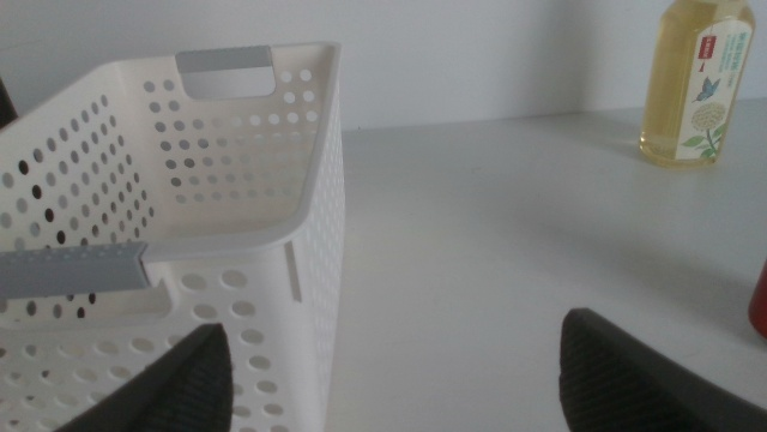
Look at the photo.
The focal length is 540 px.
(1) Gripper's leading side when heading for the dustbin, camera view: right or left?
Solution: left
(2) From the middle of the image, which direction, left or right, should a sideways sweep go so that it meets the dustbin on its way to the border?
Solution: left
